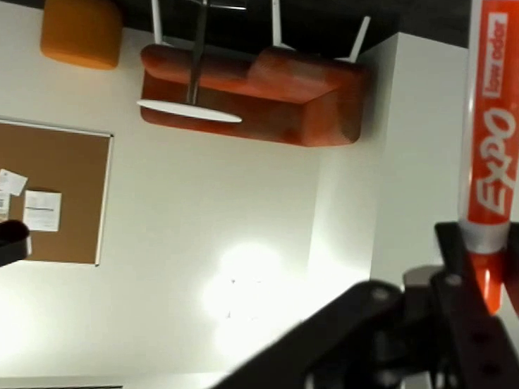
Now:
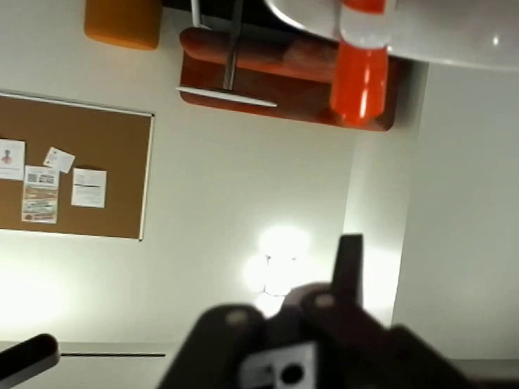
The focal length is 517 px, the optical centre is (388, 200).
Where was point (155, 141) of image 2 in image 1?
[114, 162]
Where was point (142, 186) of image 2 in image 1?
[99, 208]
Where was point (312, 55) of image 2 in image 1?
[277, 68]
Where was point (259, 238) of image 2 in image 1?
[222, 261]
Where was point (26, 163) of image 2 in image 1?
out of view
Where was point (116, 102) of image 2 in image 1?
[73, 122]
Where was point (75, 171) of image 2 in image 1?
[27, 194]
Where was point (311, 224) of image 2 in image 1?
[277, 245]
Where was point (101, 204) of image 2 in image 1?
[54, 227]
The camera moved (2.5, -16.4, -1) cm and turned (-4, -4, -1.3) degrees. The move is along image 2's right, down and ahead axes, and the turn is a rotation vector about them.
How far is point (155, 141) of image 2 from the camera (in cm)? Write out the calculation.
Match in image 1: (114, 162)
Lens distortion: small
With the camera's turn undone = (114, 162) rotated by (4, 4, 1.3) degrees = (158, 122)
Parallax in y = 122 - 141 = -19 px
Pixels from centre = 122 - 200 = -78 px
Depth = (focal length * move down - pixels from centre * move ahead) / parallax = (517 * (-16.4) - (-78) * (-1)) / (-19) = (-8478.8 - 78) / (-19) = -8556.8 / (-19) = 450.4 cm
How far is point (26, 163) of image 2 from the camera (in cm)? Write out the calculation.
Match in image 1: out of view, so can't triangulate
Depth ~ 421.2 cm
